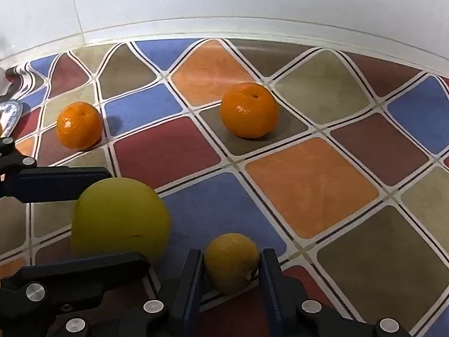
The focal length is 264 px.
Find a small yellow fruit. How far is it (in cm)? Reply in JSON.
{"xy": [232, 262], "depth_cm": 11.2}
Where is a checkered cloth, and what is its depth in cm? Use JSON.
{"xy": [305, 181], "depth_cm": 16.7}
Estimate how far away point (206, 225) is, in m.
0.150
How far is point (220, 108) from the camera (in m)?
0.191
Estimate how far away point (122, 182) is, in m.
0.120
